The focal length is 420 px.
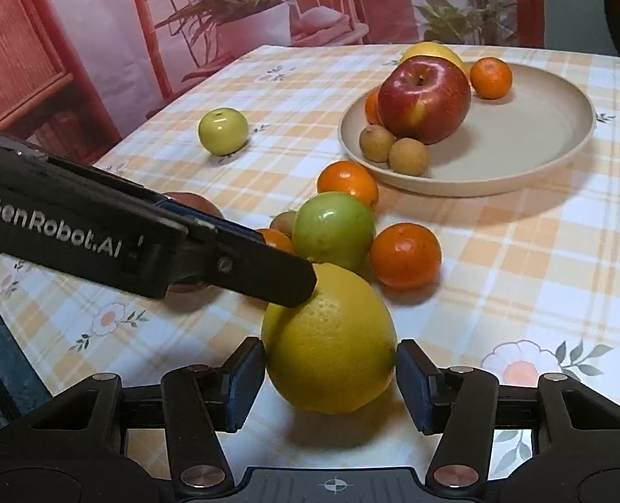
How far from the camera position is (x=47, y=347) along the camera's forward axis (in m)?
0.282

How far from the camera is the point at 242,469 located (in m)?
0.176

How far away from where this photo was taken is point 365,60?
1.651ft

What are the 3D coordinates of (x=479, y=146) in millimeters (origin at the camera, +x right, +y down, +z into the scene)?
(123, -77, 291)

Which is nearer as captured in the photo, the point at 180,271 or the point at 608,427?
the point at 608,427

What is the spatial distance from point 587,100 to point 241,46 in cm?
64.4

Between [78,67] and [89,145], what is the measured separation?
0.514 feet

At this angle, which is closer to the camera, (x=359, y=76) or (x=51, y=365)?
(x=51, y=365)

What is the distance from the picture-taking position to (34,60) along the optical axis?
1.961ft

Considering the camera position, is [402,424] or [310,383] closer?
[310,383]

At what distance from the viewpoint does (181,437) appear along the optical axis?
70 mm

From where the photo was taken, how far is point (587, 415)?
0.070 meters

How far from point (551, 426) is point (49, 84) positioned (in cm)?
84.1

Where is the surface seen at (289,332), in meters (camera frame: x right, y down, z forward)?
(-0.007, 0.026, 0.135)

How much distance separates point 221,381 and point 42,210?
5.8 cm

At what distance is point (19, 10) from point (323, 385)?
797 millimetres

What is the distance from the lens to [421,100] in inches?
10.52

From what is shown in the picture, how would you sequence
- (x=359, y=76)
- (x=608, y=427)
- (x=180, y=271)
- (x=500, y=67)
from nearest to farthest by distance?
(x=608, y=427) < (x=180, y=271) < (x=500, y=67) < (x=359, y=76)

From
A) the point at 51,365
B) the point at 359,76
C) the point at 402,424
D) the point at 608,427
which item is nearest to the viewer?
the point at 608,427

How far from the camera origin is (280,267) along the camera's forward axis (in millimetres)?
138

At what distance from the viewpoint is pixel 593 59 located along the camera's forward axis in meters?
0.363

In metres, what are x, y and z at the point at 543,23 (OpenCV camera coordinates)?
(0.585, -0.583, 0.864)

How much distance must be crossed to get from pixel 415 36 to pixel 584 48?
2.943 ft
